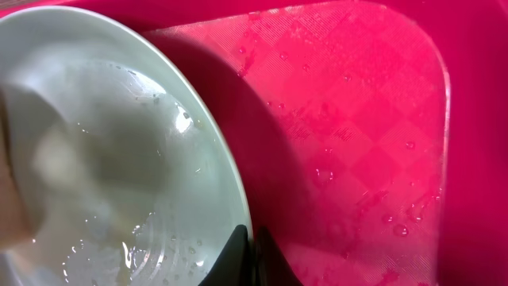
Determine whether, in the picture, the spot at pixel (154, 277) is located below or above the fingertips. Below.
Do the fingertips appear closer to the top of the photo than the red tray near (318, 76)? No.
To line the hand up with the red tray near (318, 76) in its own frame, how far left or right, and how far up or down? 2.4 cm to the right; 5.4 cm up.
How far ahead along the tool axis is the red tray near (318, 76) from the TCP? Approx. 2.2 cm.
